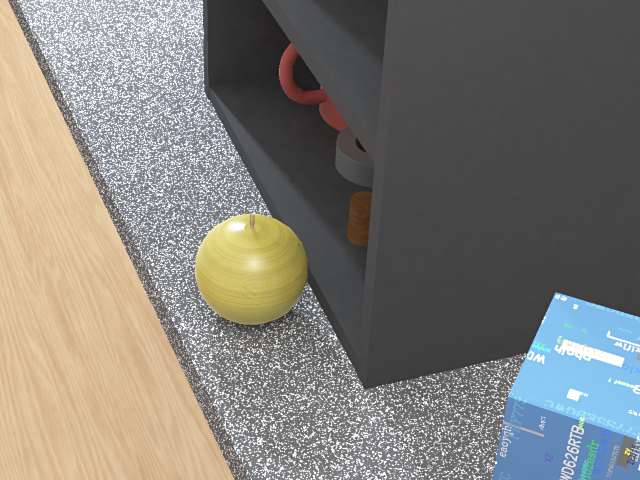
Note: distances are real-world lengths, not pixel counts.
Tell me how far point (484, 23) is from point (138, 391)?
142.7 cm

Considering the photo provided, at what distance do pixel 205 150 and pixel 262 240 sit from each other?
0.677 feet

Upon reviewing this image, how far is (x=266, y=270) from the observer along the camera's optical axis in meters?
0.719

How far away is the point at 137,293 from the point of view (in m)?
2.115

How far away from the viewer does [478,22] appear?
0.588m

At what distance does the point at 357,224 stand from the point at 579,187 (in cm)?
17.0

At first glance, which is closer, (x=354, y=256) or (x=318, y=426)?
(x=318, y=426)

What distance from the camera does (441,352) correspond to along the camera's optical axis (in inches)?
28.40

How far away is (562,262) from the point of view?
711mm

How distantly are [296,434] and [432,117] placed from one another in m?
0.199

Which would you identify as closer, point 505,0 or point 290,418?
point 505,0

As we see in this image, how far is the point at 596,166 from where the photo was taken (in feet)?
2.210

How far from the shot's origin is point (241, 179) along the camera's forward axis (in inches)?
34.83

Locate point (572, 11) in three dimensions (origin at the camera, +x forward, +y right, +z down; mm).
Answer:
(604, 125, -113)

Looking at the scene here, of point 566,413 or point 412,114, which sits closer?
point 566,413

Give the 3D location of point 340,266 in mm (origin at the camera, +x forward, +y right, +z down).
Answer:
(788, 13, 17)

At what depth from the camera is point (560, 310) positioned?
48.7 centimetres

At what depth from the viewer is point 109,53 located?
3.360 feet

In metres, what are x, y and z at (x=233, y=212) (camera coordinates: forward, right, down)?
(0.852, -0.061, -0.019)

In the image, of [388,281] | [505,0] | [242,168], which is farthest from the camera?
[242,168]

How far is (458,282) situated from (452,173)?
78 millimetres

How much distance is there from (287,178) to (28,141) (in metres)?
1.720

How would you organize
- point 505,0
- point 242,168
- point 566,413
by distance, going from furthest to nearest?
point 242,168
point 505,0
point 566,413
